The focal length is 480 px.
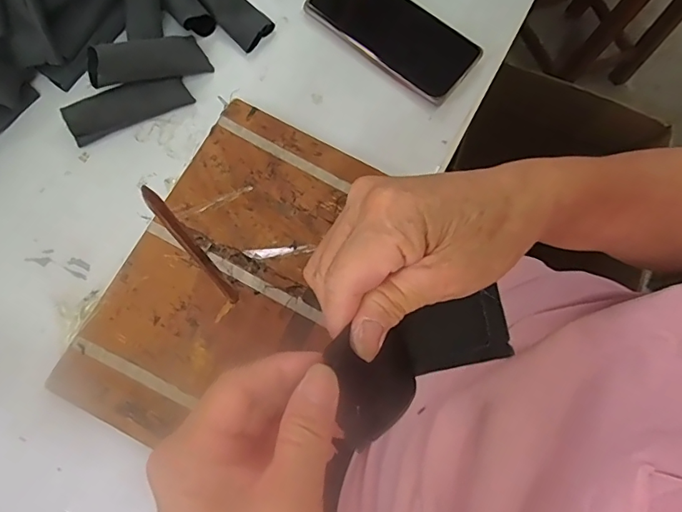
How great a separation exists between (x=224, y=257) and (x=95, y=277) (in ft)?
0.343

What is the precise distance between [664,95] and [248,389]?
64.89 inches

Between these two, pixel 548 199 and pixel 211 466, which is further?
pixel 548 199

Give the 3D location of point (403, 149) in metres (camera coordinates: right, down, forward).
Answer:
(0.055, -0.097, 0.432)

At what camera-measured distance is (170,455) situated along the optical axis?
0.556 ft

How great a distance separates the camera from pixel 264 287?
374 mm

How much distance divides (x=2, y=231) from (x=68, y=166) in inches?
2.90

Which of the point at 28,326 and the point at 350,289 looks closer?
the point at 350,289

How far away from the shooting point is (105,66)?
35.2 cm

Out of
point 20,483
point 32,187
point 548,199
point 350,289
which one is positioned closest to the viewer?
point 350,289

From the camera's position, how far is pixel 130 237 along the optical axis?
0.380 meters

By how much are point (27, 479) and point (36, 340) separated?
0.317 ft

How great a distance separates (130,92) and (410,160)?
9.81 inches

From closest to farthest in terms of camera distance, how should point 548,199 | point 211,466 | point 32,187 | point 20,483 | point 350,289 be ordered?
point 211,466
point 350,289
point 548,199
point 20,483
point 32,187

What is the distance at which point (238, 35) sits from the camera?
1.402ft

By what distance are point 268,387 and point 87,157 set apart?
30.8 cm

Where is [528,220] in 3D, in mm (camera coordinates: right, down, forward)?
(77, -15, 207)

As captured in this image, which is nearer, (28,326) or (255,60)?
(28,326)

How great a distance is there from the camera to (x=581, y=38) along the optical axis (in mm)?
1328

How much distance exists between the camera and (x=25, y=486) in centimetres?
32.9

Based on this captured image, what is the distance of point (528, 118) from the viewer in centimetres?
89.8

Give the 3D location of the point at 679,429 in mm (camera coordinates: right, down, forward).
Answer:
(142, 72, 222)

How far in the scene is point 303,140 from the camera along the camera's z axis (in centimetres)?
40.7
